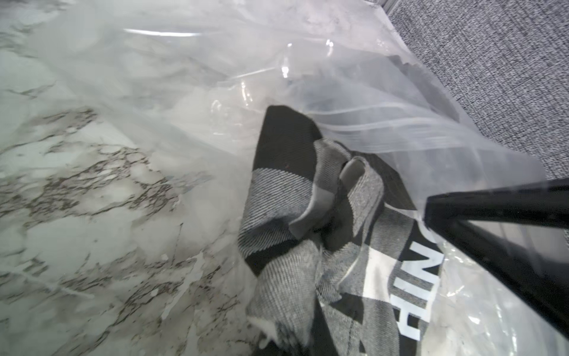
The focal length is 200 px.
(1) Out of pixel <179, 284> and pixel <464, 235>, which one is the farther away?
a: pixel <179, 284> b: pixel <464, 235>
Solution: a
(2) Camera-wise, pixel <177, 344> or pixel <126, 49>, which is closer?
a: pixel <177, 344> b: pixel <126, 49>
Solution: a
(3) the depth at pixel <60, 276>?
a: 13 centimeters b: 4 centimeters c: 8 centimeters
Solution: a
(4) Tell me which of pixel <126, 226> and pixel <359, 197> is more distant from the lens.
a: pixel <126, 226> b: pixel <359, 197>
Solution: a
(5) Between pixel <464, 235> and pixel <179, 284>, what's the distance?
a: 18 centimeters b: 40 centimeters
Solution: a
